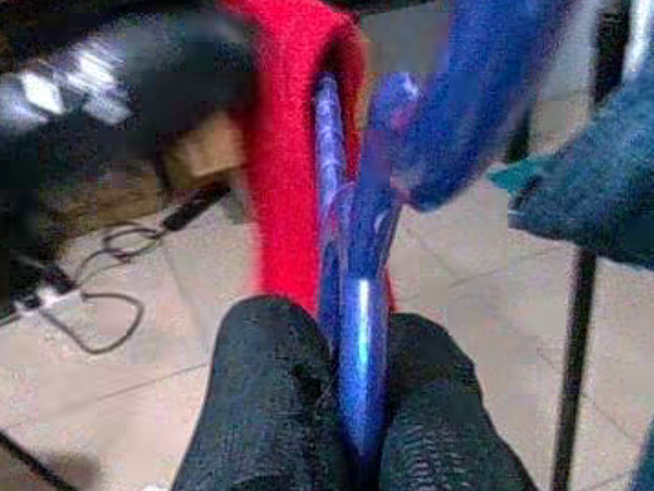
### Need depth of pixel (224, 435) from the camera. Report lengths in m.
0.065 meters.

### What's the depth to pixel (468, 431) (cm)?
6.9 centimeters.

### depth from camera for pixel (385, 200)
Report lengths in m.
0.070 meters.

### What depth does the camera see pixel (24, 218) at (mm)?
174 millimeters.

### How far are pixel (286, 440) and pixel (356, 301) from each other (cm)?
1.9 centimeters.

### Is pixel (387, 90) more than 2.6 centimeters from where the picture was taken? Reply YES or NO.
YES.

